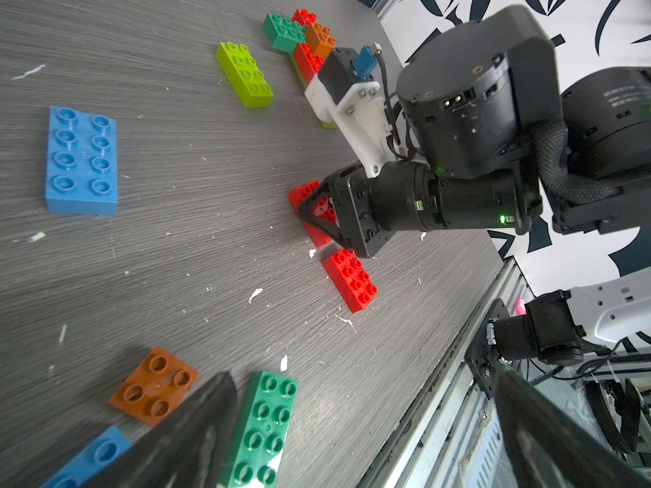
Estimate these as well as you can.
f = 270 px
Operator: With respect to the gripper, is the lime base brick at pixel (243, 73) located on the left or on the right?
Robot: That's left.
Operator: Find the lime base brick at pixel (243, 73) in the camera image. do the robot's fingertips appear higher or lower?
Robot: The robot's fingertips are lower in the camera image.
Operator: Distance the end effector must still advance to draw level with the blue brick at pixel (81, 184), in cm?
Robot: About 10.4 cm along the axis.
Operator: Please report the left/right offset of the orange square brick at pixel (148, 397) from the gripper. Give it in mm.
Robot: That's 120 mm left.
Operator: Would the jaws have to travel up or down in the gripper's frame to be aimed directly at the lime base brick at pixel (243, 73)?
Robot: Go up.
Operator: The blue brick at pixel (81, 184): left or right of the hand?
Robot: Left, that's it.
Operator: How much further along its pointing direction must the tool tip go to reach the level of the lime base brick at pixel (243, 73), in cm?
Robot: The lime base brick at pixel (243, 73): 27.8 cm.
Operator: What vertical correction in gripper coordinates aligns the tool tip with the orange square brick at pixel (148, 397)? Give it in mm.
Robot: Move 59 mm down.
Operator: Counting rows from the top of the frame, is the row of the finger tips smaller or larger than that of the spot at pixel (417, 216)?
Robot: The row number is larger for the finger tips.
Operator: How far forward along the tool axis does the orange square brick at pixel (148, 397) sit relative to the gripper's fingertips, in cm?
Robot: About 3.7 cm.
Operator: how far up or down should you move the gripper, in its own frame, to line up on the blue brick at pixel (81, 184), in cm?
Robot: It's 3.7 cm up.
